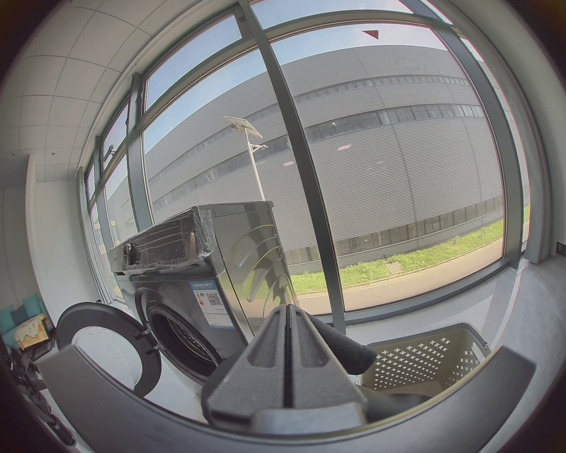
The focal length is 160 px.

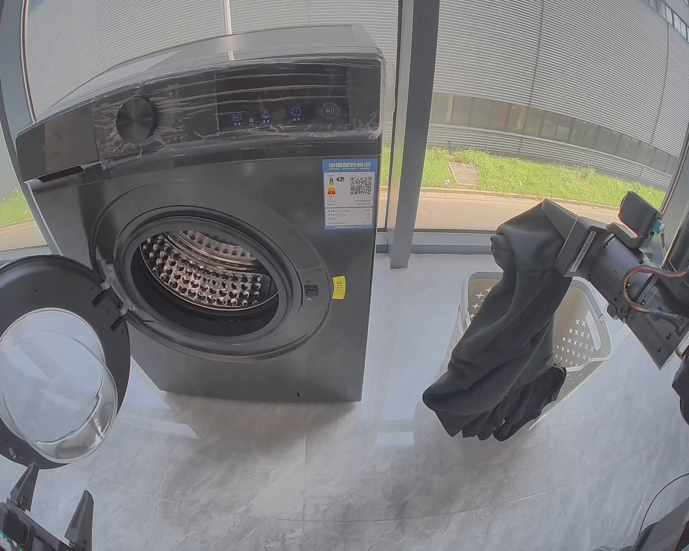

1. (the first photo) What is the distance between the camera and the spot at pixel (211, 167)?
0.944 meters, roughly.
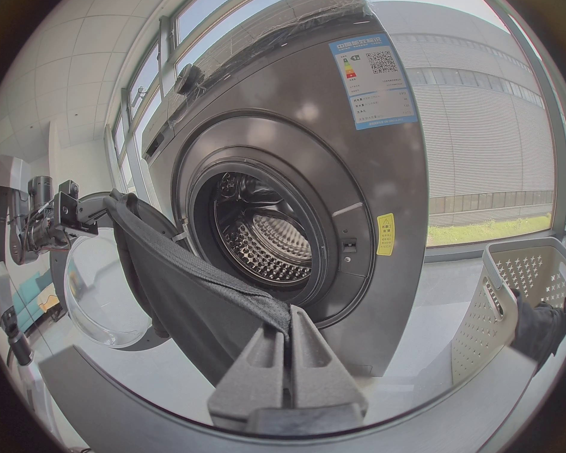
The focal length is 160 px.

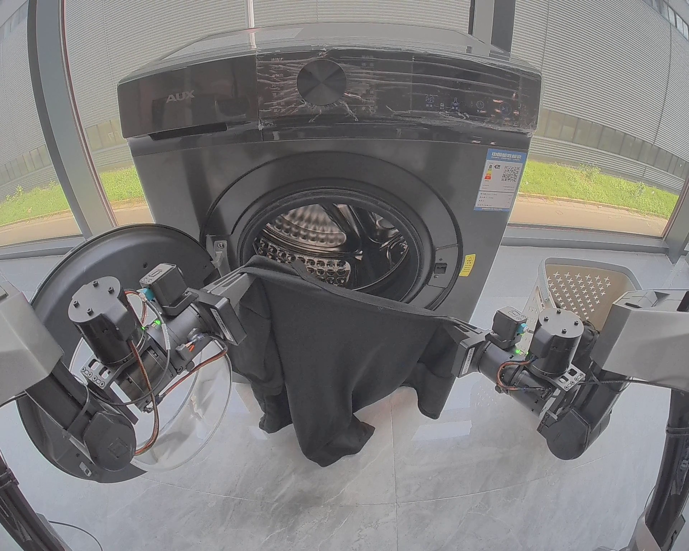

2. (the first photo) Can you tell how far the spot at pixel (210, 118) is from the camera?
I'd estimate 0.900 meters.
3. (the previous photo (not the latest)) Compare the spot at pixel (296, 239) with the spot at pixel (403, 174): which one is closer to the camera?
The spot at pixel (403, 174).
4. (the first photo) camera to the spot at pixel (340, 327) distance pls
0.796 meters or so.
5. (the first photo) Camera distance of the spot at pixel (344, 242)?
I'd say 0.812 meters.
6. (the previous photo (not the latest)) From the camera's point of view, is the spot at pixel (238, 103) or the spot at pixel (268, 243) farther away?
Looks like the spot at pixel (268, 243).
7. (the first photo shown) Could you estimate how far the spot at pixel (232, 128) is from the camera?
The depth is 0.868 meters.
